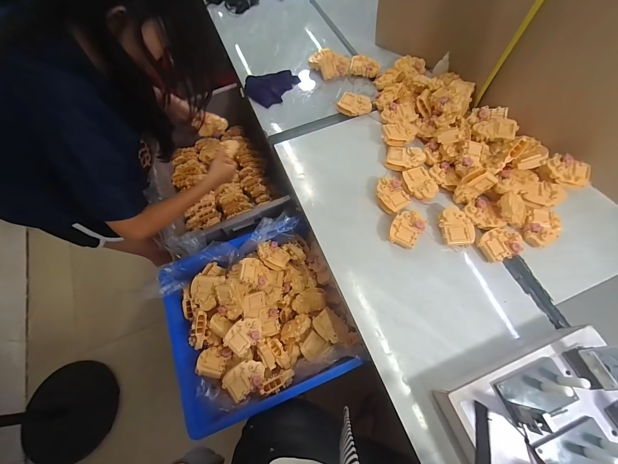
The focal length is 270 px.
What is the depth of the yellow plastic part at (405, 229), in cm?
67.0
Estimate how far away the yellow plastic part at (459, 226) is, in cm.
66.1
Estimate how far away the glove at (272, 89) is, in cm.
89.6
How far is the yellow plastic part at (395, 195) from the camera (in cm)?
70.2
